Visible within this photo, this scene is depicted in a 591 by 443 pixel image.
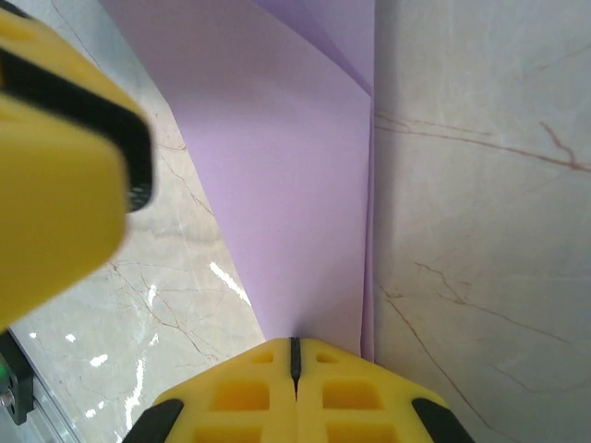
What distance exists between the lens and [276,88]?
80 millimetres

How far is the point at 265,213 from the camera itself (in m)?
0.091

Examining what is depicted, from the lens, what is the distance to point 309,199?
3.24 inches

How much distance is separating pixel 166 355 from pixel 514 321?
0.119 metres

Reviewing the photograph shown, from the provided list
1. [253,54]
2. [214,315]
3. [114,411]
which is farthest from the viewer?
[114,411]

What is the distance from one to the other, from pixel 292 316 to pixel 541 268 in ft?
0.184

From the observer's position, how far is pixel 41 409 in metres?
0.269

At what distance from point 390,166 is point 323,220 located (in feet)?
0.063

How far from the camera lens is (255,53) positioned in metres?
0.081

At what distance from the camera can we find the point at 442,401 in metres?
0.062

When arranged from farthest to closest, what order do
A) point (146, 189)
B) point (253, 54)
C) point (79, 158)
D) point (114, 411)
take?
point (114, 411) → point (253, 54) → point (146, 189) → point (79, 158)

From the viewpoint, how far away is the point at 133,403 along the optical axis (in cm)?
16.7

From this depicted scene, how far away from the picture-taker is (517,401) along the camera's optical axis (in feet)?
0.217

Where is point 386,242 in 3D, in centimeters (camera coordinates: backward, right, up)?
(-7.4, 1.9, -0.4)

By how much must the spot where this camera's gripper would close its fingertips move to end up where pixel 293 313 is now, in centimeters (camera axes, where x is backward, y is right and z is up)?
(-0.1, -0.1, 1.2)

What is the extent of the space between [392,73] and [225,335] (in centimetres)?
8.8

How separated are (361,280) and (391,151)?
2.8cm

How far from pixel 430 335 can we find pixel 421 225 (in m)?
0.023

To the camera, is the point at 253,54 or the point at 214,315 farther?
the point at 214,315

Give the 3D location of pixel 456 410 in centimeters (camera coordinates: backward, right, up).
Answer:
(-7.4, 3.4, -3.8)

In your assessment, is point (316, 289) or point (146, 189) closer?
point (146, 189)

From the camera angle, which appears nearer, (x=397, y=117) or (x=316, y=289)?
(x=397, y=117)

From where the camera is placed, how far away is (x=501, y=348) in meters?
0.066

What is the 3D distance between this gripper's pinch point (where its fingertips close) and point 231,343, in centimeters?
2.8

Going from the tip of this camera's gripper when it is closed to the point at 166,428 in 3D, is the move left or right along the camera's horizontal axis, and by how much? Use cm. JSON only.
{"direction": "left", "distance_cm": 2.1}

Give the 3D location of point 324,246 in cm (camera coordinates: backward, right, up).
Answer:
(-8.3, 0.8, -0.5)

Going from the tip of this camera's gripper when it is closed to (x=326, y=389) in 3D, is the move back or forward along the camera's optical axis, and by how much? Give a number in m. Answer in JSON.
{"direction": "back", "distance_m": 0.023}
